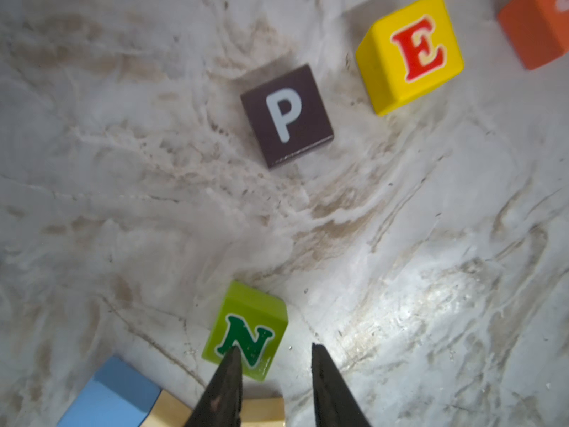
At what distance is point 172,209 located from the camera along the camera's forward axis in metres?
0.111

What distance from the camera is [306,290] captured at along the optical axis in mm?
118

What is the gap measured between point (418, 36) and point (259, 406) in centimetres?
16.5

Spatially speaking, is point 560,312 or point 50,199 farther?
point 560,312

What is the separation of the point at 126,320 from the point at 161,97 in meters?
0.099

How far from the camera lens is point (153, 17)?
0.103m

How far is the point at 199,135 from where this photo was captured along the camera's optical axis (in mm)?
109

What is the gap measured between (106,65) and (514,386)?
0.252 metres

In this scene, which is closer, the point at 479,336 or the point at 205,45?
the point at 205,45

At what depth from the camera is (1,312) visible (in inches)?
4.30

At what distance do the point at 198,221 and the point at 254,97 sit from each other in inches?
2.23

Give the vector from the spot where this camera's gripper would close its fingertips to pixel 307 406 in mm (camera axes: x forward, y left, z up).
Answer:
(30, -14, -42)

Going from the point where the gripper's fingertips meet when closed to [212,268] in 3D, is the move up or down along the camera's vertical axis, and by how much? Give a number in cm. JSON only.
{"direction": "up", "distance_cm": 2.9}

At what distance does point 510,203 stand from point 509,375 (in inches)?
3.44

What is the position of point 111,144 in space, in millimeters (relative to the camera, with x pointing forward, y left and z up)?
(106, 77, 29)

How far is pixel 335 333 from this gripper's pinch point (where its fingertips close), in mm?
39

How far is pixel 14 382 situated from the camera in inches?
4.42

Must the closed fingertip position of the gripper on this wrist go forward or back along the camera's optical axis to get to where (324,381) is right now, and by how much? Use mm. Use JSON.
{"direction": "back", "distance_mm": 21}

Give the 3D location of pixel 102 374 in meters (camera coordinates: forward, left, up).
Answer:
(0.103, 0.082, -0.068)

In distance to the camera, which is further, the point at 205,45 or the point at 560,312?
the point at 560,312

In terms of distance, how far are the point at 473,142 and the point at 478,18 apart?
2.00 inches

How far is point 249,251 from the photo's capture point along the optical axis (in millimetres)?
115

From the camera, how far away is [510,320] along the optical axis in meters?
0.126

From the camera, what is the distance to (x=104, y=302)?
0.367ft

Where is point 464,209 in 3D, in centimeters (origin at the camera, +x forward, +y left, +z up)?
(12.0, -8.8, 0.1)
